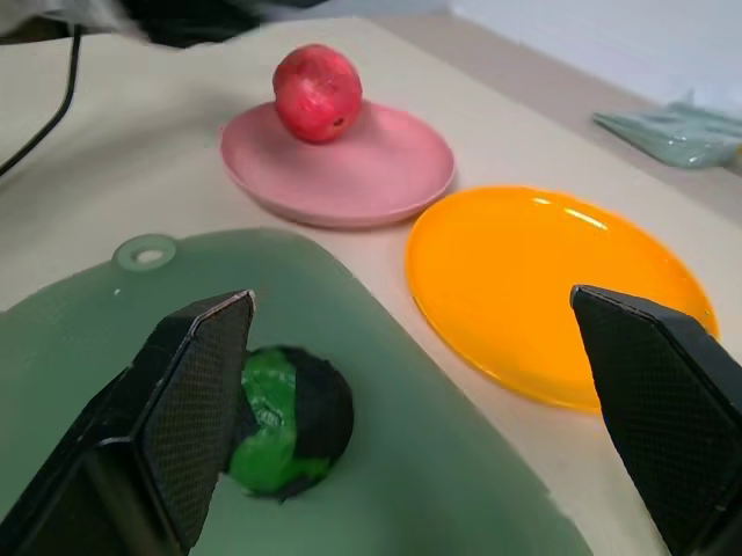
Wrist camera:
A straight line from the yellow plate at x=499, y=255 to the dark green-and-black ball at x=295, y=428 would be 22.6 cm long.
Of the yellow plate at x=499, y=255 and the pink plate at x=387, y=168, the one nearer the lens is the yellow plate.
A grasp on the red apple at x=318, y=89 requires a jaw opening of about 7.7 cm.
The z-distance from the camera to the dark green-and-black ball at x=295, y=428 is 17.5 cm.
